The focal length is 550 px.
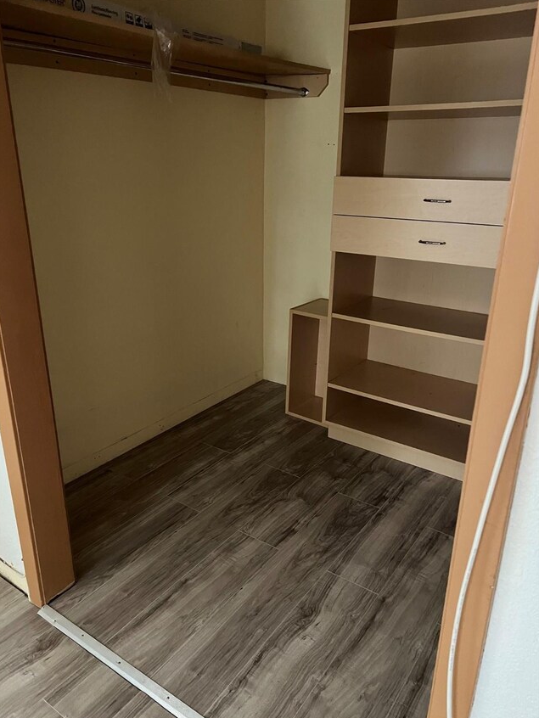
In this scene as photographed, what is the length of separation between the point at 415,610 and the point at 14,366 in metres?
1.42

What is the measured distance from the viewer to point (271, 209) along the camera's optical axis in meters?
3.13

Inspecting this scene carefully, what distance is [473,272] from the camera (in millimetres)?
2487

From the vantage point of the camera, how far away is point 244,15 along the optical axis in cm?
269

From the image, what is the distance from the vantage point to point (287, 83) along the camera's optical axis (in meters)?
2.84

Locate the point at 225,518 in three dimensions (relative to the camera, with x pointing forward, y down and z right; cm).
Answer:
(219, 64, -18)

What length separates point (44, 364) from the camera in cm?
156

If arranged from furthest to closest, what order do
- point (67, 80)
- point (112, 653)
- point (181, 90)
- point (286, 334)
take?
point (286, 334) > point (181, 90) > point (67, 80) > point (112, 653)

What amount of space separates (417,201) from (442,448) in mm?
1086

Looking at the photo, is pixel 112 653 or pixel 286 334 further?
pixel 286 334

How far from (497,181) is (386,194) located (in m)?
0.42

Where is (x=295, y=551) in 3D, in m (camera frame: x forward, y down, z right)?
(2.02, 0.71, 0.10)

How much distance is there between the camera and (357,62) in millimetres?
2253

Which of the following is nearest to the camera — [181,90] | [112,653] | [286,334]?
[112,653]

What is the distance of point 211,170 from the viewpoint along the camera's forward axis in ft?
9.06

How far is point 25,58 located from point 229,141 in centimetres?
114

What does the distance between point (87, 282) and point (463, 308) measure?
168cm

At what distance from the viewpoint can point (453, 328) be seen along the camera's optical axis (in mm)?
2317

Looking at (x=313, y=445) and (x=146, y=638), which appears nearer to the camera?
(x=146, y=638)

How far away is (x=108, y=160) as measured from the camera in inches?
88.9

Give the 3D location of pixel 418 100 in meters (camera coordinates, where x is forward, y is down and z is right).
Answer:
(2.46, -1.15, 0.66)

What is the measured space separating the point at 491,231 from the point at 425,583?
4.15 ft
